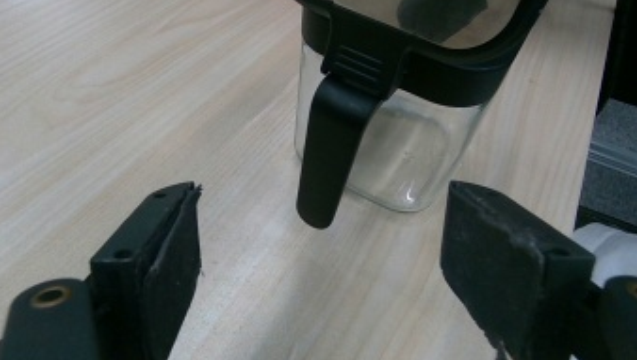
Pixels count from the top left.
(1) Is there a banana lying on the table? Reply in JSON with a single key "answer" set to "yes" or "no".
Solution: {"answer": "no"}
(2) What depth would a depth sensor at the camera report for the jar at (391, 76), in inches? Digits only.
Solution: 4.7
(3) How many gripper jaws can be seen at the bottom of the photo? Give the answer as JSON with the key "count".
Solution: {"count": 2}
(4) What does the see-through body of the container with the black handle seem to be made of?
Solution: It seems to be made of clear glass or plastic.
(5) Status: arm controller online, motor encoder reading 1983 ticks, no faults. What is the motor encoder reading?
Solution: 1983 ticks
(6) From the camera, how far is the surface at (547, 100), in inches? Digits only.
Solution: 10.1
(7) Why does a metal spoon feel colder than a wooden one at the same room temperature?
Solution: Metal conducts heat away from your hand faster than wood does.
